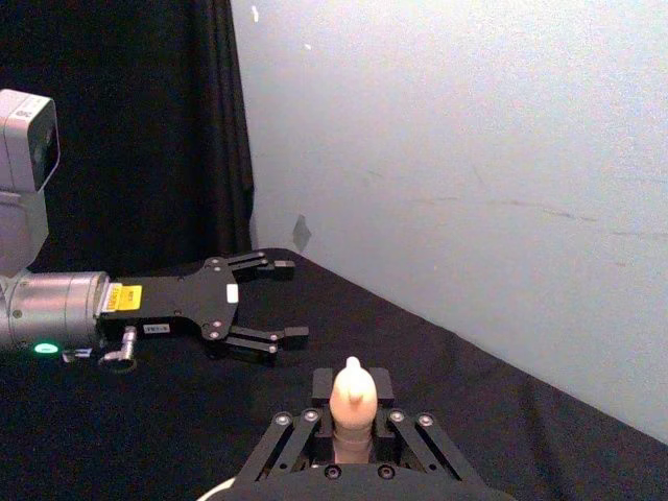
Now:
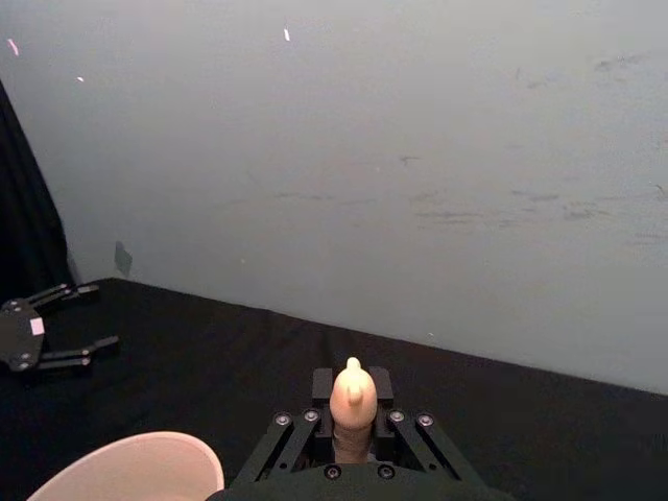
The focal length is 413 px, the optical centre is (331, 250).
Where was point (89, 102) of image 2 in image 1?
[310, 71]
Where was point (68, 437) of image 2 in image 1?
[230, 411]
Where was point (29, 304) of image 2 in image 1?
[228, 266]
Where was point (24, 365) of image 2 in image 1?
[215, 335]
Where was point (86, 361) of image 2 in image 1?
[273, 349]
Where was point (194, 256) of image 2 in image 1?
[378, 248]
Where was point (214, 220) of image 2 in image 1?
[413, 215]
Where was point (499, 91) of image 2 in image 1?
out of view
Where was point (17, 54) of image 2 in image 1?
[256, 21]
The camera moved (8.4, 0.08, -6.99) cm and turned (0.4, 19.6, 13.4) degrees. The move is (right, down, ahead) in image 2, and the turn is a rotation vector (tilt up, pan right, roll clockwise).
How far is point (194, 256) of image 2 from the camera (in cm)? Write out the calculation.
Same point in image 1: (378, 248)
Lens distortion: small
With the camera's turn undone = (378, 248) rotated by (-0.4, -19.6, -13.4) degrees = (235, 257)
Disparity in x = 235 - 194 = 41 px
Pixels from centre = 235 - 331 = -96 px
Depth = (focal length * move right - pixels from centre * move ahead) / disparity = (413 * 8.4 - (-96) * (-6.99)) / 41 = (3469.2 - 671.04) / 41 = 2798.16 / 41 = 68.2 cm
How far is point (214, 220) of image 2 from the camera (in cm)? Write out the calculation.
Same point in image 1: (413, 215)
Lens distortion: small
With the camera's turn undone = (413, 215) rotated by (-0.4, -19.6, -13.4) degrees = (262, 217)
Disparity in x = 262 - 214 = 48 px
Pixels from centre = 262 - 331 = -69 px
Depth = (focal length * move right - pixels from centre * move ahead) / disparity = (413 * 8.4 - (-69) * (-6.99)) / 48 = (3469.2 - 482.31) / 48 = 2986.89 / 48 = 62.2 cm
